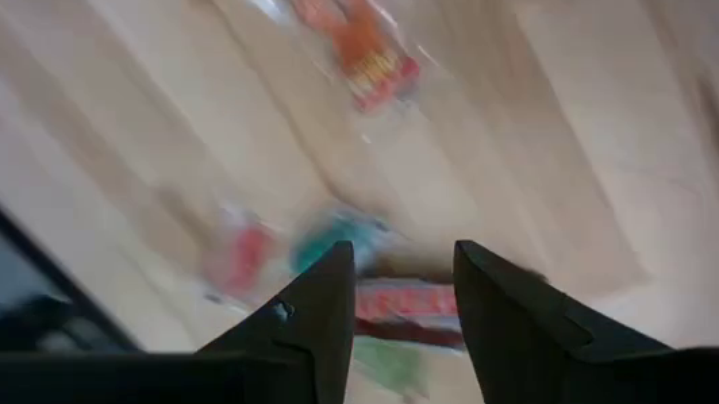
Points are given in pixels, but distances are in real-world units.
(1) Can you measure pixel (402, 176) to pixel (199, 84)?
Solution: That's roughly 92 millimeters.
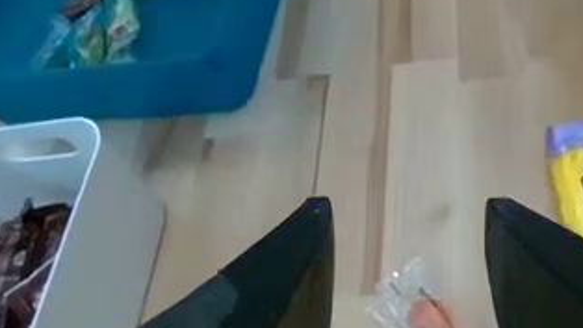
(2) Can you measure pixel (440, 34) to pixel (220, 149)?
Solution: That's roughly 168 millimeters.
